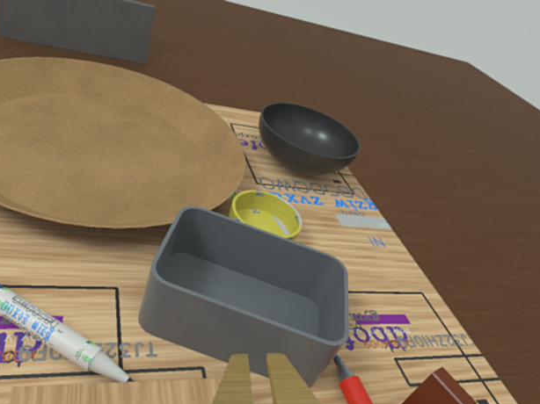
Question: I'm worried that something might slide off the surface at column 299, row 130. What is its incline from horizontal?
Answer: around 48 degrees

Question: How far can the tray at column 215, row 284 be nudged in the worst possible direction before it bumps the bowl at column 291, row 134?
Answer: around 0.148m

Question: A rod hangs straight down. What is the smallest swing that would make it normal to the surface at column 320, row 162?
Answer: around 80 degrees

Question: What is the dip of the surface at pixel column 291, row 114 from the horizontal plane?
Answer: around 75 degrees

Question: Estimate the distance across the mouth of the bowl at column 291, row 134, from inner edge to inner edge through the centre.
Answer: around 0.109m

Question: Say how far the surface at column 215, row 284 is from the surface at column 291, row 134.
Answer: around 0.265m

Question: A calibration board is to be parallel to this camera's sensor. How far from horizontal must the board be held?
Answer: around 57 degrees

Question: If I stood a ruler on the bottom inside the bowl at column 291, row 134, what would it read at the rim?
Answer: around 0.042m

